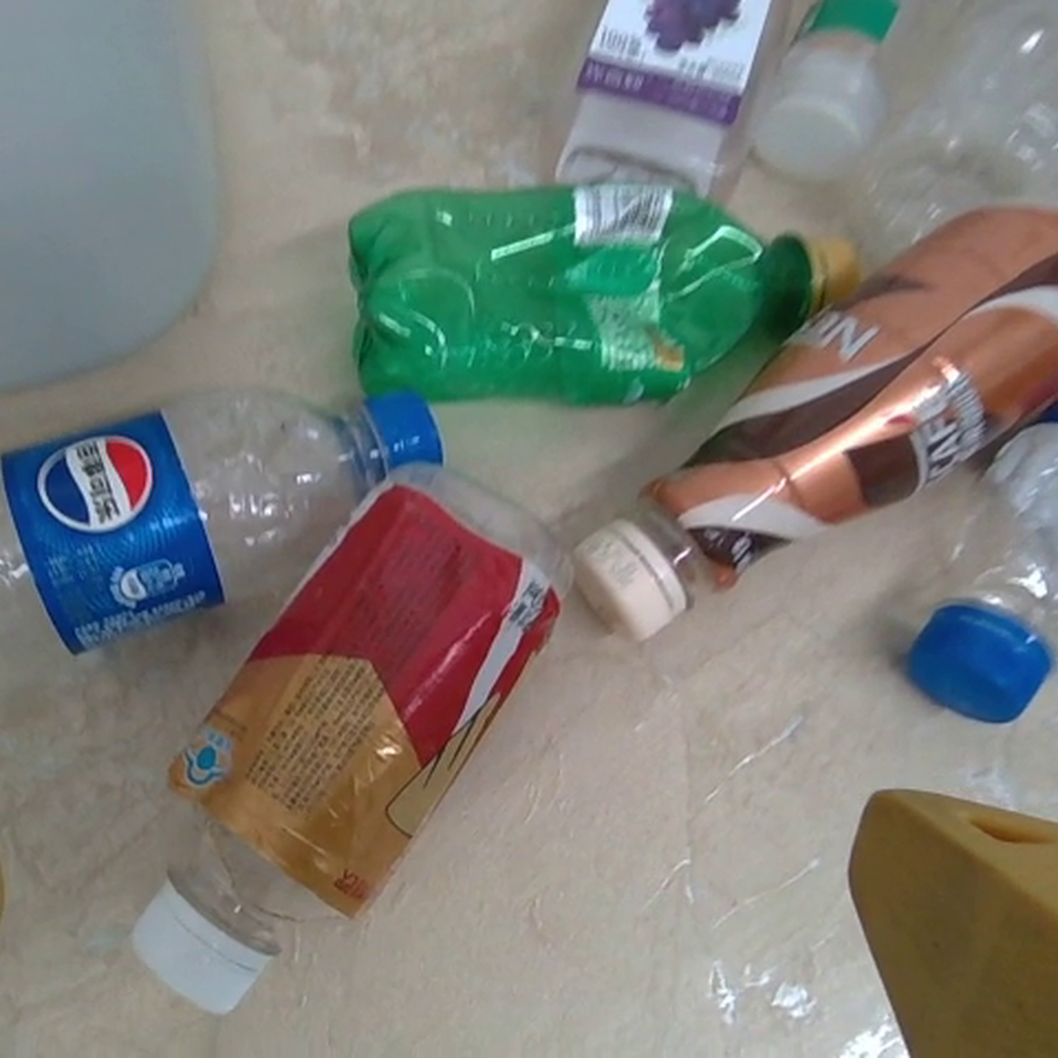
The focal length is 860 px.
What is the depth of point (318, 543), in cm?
23.2
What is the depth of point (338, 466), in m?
0.234
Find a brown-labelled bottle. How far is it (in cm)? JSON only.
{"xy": [860, 430], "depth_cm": 22.3}
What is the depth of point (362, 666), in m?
0.193
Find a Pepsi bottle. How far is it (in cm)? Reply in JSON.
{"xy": [111, 541], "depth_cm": 20.5}
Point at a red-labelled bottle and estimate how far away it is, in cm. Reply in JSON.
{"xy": [364, 706], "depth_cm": 19.0}
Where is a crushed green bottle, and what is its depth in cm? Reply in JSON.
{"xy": [574, 287], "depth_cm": 25.7}
